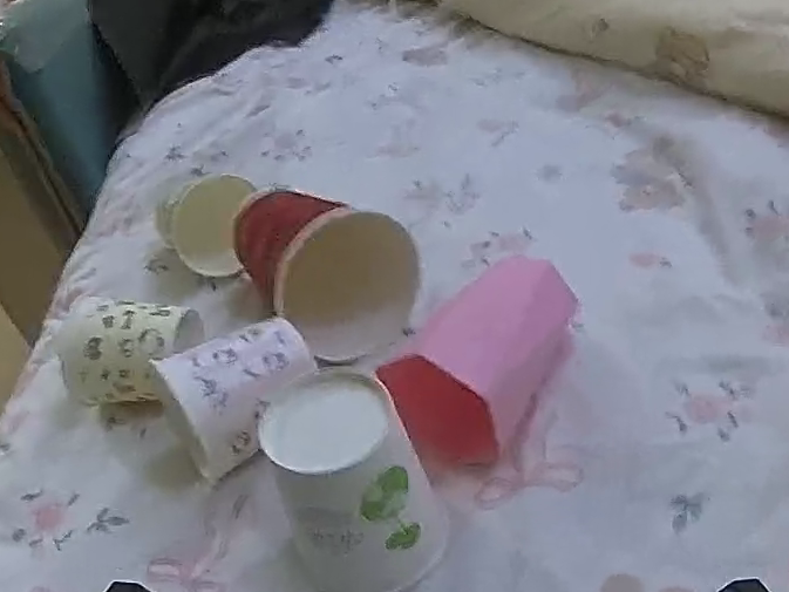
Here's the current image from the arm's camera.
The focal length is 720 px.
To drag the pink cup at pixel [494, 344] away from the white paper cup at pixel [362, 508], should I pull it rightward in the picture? Yes
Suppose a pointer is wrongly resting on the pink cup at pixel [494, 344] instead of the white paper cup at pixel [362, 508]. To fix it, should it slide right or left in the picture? Left
